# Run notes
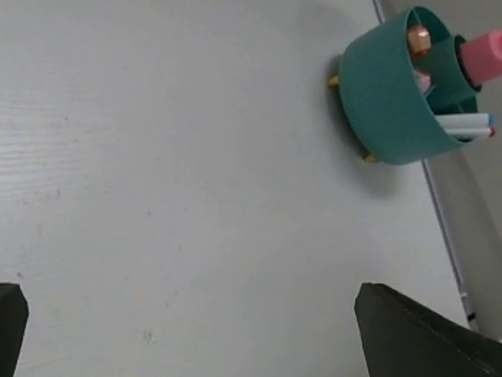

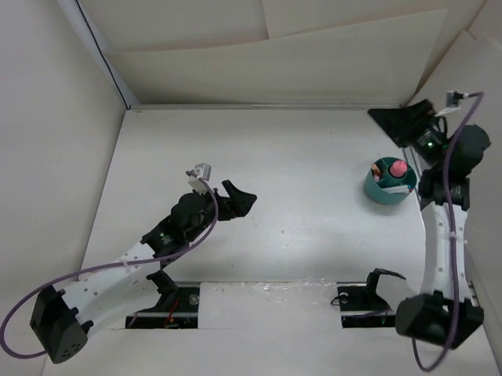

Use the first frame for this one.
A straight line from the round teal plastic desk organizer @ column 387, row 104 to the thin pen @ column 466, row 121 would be 4in long.
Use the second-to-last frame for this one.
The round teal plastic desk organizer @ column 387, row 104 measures 4in across.
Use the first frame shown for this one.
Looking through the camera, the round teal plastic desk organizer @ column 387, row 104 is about 21in away.
